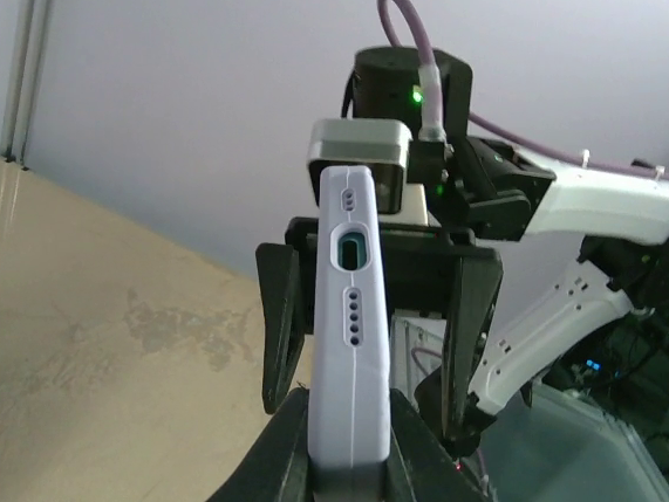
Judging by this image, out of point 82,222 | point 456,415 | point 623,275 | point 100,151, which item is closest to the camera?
point 456,415

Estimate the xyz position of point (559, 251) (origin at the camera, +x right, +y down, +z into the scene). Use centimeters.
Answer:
(39.3, 0.0, 79.1)

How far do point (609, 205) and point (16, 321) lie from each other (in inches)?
23.91

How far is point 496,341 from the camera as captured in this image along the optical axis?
515 millimetres

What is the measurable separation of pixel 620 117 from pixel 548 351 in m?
0.418

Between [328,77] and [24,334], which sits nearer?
[24,334]

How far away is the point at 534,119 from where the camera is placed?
0.696 meters

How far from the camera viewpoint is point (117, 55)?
2.362 feet

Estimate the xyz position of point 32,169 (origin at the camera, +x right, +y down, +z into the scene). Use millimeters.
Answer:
(-536, -146, 812)

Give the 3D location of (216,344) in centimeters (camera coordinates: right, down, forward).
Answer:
(-15.9, 12.6, 61.6)

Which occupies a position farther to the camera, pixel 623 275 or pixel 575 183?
pixel 623 275

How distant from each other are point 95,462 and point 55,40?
2.110 feet

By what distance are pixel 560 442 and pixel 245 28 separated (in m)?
0.862

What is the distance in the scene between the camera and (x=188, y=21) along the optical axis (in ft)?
2.263

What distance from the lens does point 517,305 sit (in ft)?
2.779

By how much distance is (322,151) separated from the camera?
0.189m

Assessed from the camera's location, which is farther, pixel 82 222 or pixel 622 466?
pixel 622 466

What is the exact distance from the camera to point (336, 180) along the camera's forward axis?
0.101 m

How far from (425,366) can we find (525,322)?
1.070 ft

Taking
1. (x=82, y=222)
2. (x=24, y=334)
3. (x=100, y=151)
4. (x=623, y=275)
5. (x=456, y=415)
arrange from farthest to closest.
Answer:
(x=100, y=151) > (x=82, y=222) > (x=24, y=334) > (x=623, y=275) > (x=456, y=415)

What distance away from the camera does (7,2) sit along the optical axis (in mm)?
660

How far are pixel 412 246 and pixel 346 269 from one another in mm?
147

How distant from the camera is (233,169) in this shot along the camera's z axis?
0.777 metres
